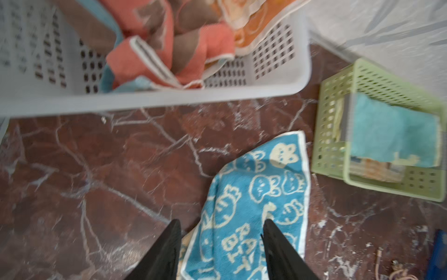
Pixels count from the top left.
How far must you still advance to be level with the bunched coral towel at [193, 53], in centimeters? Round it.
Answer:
19 cm.
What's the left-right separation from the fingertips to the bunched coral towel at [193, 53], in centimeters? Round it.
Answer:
4 cm to the left.
